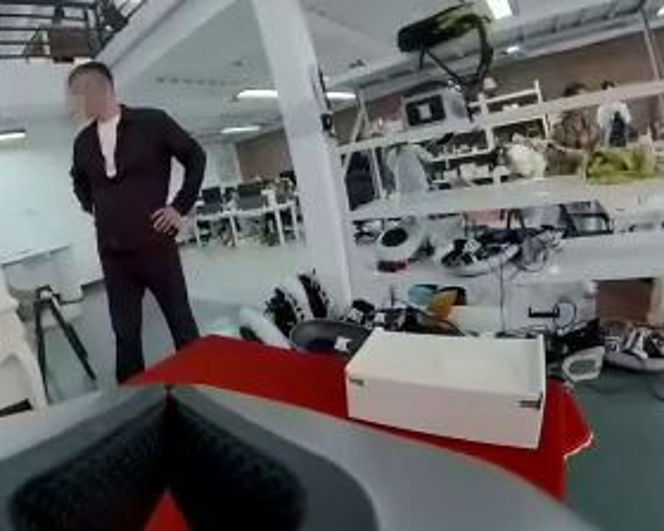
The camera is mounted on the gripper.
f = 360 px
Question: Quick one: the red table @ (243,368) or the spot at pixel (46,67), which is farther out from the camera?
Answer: Farther: the spot at pixel (46,67)

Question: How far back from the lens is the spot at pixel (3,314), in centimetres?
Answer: That's 113.1 centimetres.

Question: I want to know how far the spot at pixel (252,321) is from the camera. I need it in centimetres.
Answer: The camera is 196.3 centimetres from the spot at pixel (252,321).

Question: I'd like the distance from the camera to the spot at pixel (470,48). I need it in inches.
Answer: About 80.6 inches.

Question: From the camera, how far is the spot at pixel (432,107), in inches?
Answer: About 81.8 inches.

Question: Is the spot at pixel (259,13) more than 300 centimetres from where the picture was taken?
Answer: no

